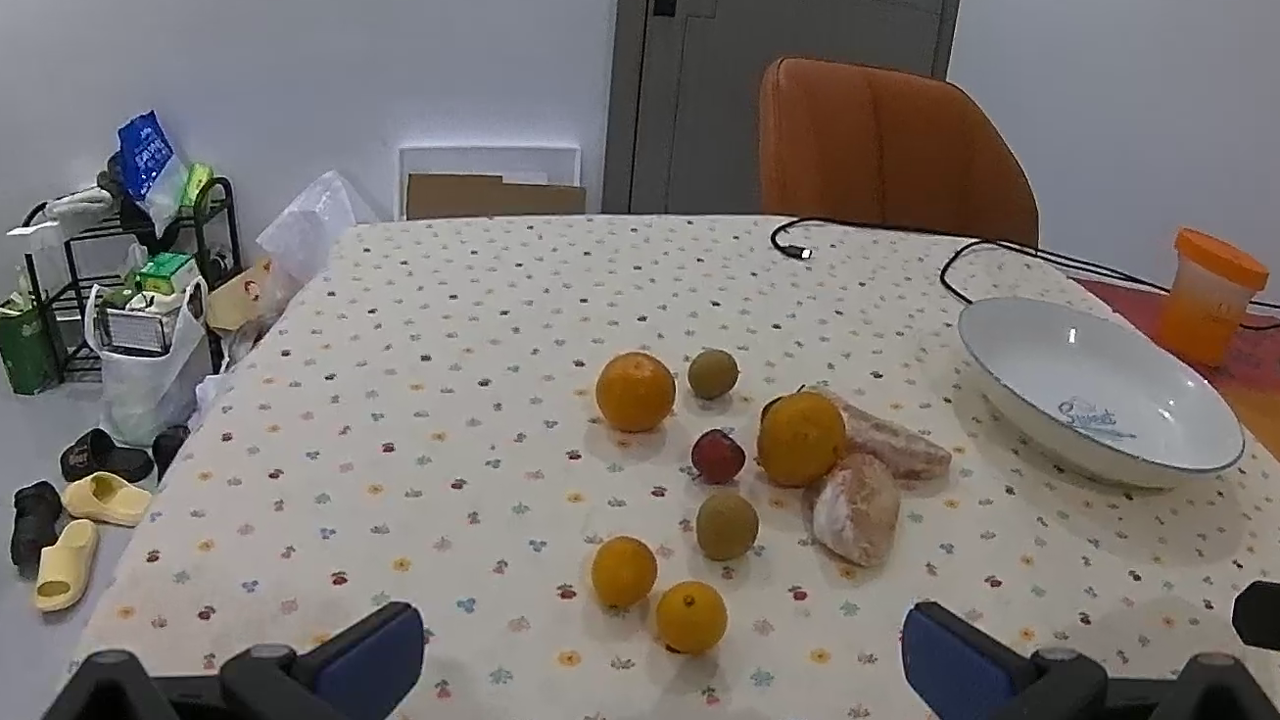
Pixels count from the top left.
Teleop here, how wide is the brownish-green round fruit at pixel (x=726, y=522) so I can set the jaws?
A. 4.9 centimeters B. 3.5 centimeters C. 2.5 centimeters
C

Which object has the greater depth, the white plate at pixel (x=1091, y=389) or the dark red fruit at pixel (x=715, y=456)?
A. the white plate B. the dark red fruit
A

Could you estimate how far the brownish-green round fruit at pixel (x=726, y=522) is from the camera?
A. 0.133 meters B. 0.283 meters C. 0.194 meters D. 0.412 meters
B

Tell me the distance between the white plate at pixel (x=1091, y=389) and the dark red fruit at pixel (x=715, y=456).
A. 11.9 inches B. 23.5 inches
A

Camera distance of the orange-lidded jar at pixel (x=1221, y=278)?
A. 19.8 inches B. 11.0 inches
A

